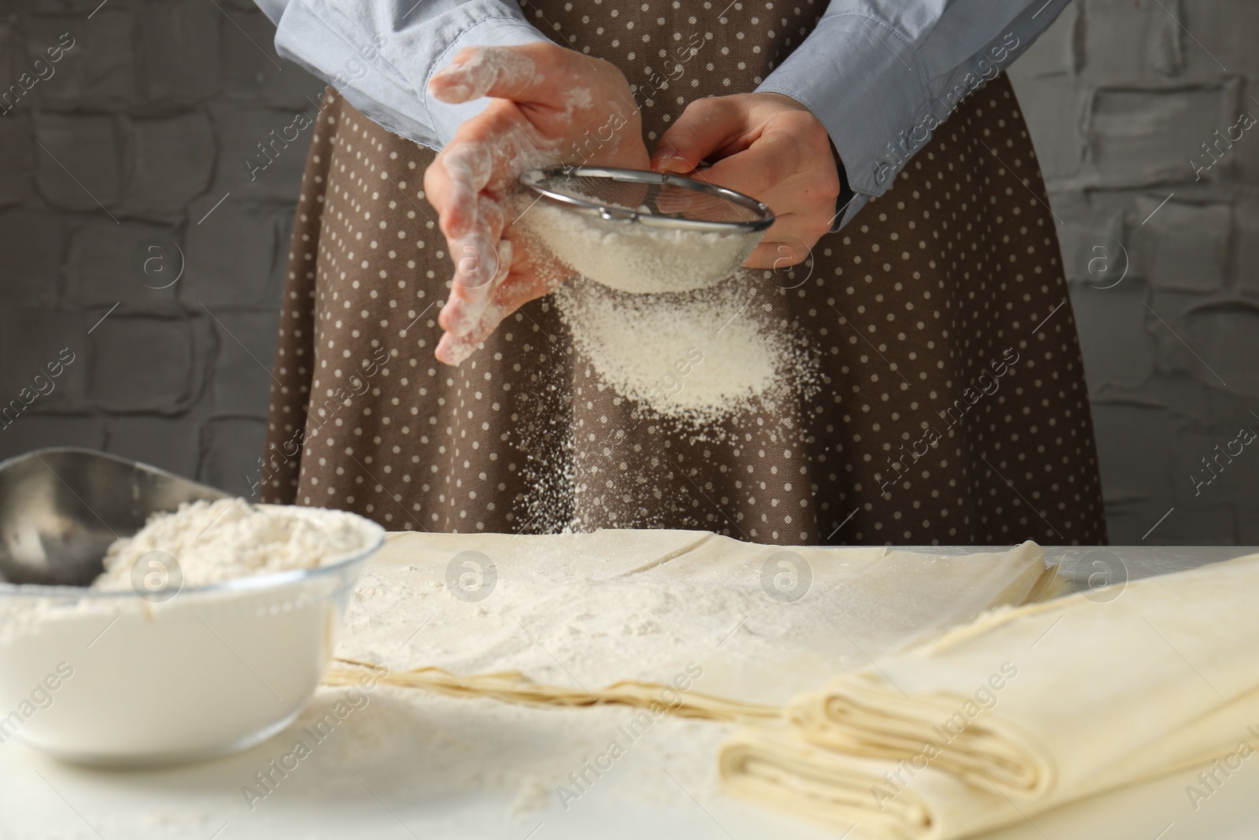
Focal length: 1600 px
approx. length of the sieve rim ... 11.8cm
